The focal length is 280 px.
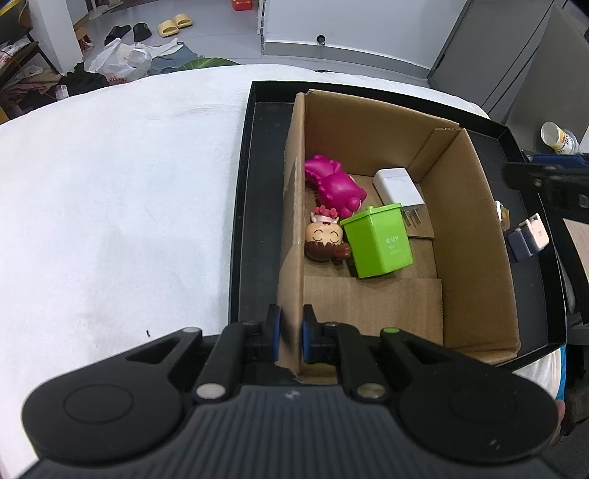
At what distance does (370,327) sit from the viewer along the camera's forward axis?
215 mm

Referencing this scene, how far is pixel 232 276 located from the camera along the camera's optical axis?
21.3 cm

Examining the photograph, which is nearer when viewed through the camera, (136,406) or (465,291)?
(136,406)

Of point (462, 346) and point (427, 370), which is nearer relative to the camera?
point (427, 370)

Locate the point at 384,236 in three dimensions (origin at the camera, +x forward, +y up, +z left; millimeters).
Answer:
(199, 7, -71)

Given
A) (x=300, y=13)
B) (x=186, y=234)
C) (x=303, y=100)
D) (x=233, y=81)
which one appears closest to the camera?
(x=303, y=100)

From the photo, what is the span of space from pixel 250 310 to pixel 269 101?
0.262m

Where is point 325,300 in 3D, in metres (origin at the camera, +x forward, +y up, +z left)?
(0.219, -0.044, -0.029)

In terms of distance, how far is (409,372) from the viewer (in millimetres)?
63

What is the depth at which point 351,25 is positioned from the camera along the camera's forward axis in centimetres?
97.5

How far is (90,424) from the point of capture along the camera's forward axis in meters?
0.038

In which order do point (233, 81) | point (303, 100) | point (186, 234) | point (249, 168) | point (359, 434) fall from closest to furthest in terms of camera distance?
point (359, 434) → point (303, 100) → point (186, 234) → point (249, 168) → point (233, 81)

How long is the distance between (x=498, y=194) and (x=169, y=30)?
1.760 metres

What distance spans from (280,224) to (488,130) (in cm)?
38.4

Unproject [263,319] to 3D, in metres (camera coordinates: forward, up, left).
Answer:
(0.223, -0.061, 0.022)

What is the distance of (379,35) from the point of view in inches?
39.96

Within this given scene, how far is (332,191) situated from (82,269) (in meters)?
0.254

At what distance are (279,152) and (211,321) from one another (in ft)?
0.626

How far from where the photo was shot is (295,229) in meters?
0.143

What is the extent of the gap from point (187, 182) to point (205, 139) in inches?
2.38

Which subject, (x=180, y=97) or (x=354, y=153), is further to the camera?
(x=180, y=97)

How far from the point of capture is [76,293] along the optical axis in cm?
20.8

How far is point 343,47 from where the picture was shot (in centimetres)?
110.2
